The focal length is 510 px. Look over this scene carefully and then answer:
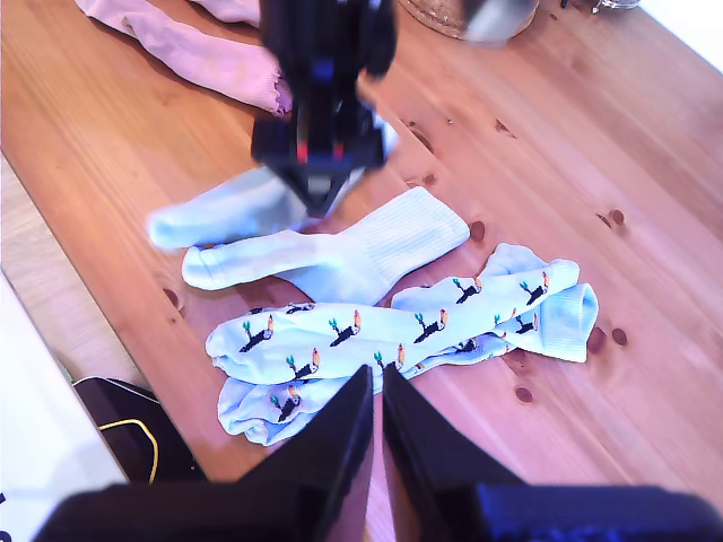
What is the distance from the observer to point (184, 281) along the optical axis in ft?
1.287

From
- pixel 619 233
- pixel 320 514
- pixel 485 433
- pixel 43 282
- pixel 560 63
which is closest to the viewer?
pixel 320 514

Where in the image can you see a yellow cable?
(139,422)

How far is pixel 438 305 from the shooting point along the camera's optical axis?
37.2cm

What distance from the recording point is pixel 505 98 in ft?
1.807

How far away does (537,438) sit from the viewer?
0.385 metres

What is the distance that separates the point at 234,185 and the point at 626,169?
39.5cm

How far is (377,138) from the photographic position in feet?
0.783

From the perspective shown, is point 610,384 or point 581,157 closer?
point 610,384

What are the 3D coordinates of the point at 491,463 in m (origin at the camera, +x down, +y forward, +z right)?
(0.031, 0.084, 0.020)

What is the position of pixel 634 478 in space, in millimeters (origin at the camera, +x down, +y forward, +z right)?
(153, 384, 198)

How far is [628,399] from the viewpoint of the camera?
0.413 m

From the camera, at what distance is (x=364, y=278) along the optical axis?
15.66 inches

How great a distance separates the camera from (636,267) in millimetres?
477

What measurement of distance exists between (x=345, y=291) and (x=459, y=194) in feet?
0.522

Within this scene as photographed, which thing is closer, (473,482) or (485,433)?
(473,482)

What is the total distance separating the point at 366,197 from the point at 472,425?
213 mm

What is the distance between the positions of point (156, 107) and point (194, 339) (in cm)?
22.6
